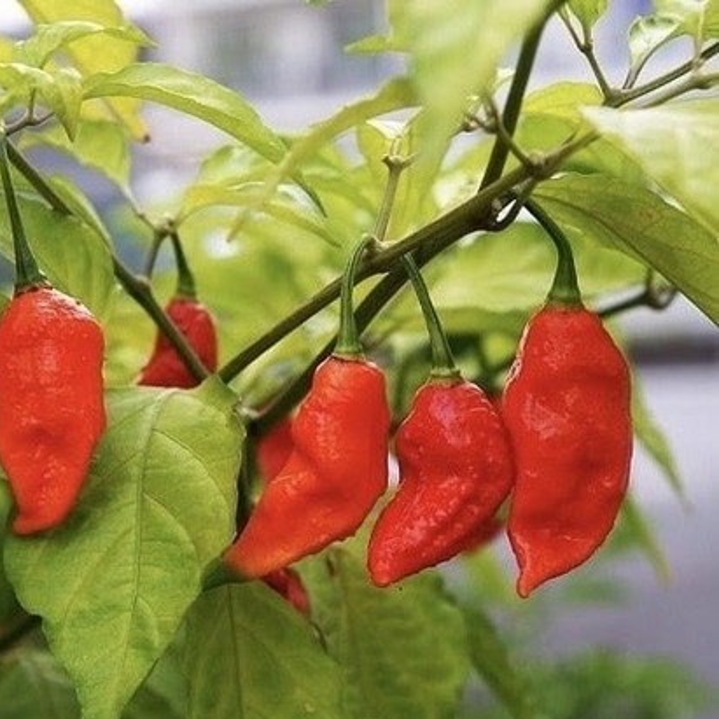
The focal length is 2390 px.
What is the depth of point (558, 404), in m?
0.502
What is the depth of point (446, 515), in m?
0.511
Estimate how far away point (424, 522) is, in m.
0.513
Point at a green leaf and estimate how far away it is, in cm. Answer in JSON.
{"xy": [132, 548], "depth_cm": 49.3}
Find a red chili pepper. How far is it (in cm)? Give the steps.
Pixel: (565, 439)
Endpoints: (555, 576), (576, 307)
Size in pixels = sqrt((576 - 555)**2 + (576 - 307)**2) = 270 px
Physical size ~ 5.7 cm
Depth = focal length * physical size / size in pixels = 2390 * 5.7 / 270 = 50.5 cm
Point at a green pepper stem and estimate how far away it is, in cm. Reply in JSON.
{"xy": [18, 231], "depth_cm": 50.6}
